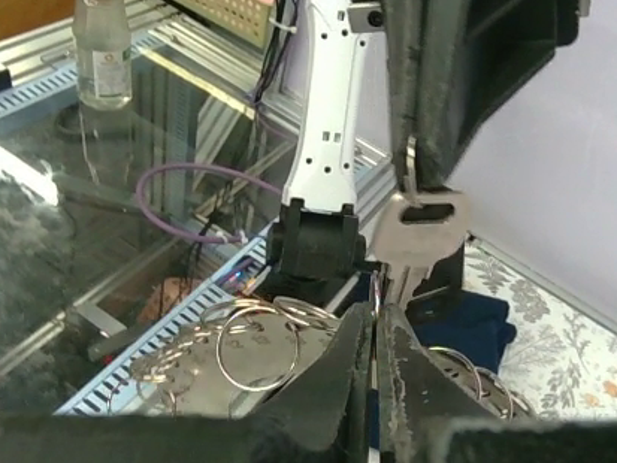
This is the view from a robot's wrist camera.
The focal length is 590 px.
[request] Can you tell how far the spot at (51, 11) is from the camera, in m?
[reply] 2.086 m
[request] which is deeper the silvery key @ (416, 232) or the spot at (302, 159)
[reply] The spot at (302, 159)
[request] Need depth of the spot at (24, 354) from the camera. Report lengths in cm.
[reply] 55.8 cm
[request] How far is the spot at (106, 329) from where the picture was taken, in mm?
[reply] 590 mm
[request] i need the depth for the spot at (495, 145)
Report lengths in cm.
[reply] 75.2 cm
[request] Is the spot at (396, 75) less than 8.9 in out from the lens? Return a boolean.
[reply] True
